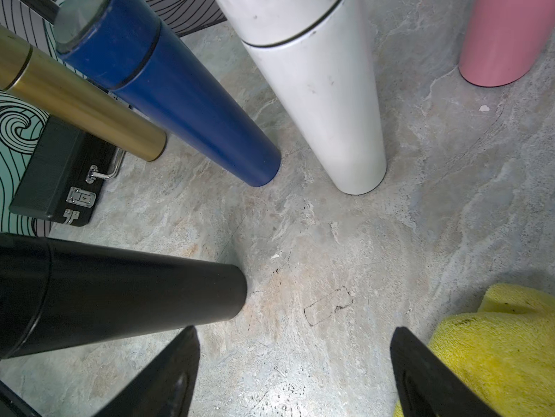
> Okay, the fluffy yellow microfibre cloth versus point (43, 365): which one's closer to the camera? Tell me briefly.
The fluffy yellow microfibre cloth, it seems.
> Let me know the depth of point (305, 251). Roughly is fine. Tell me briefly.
283 millimeters or so.
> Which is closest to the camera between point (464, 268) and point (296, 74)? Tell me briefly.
Going with point (296, 74).
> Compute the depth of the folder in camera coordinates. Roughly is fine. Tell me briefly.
I'd need a view that shows the folder, and this one doesn't.
